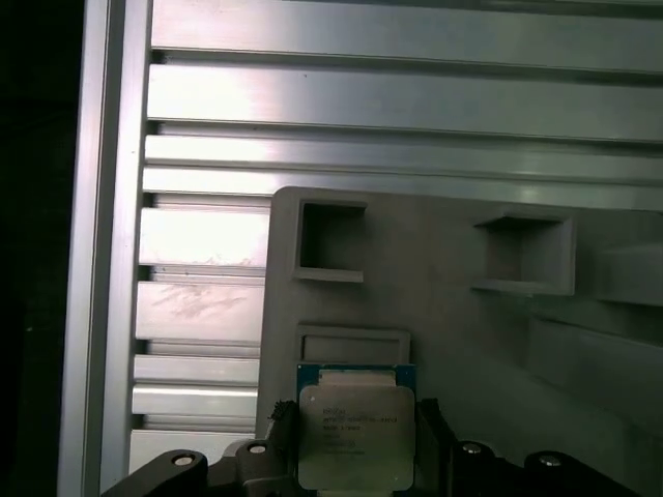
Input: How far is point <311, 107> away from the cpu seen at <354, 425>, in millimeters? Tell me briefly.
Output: Between point <311, 107> and the cpu seen at <354, 425>, the distance is 163 millimeters.
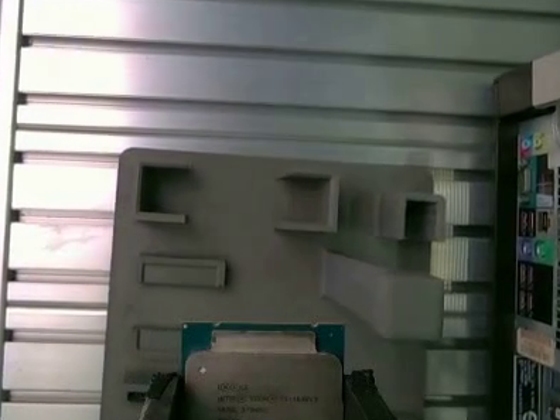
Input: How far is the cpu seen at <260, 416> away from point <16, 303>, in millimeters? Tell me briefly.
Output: Between the cpu seen at <260, 416> and point <16, 303>, the distance is 271 millimeters.
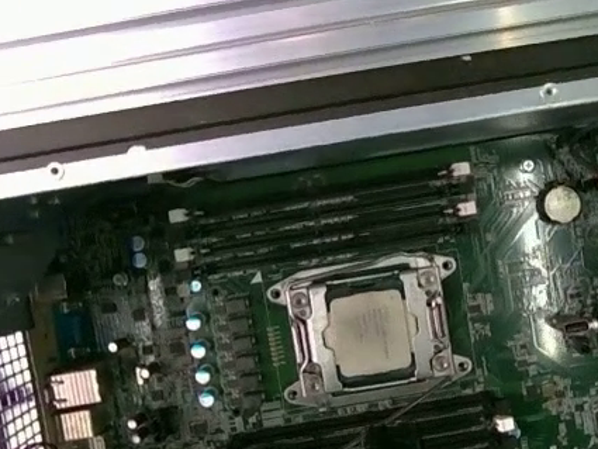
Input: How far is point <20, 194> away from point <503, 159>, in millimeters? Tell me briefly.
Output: Between point <20, 194> and point <503, 159>, the distance is 234 millimeters.
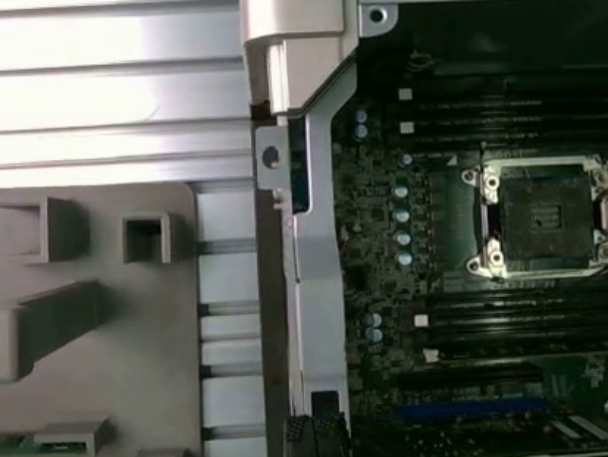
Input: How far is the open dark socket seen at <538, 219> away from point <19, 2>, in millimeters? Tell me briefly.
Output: Between the open dark socket seen at <538, 219> and point <19, 2>, the distance is 361 millimeters.
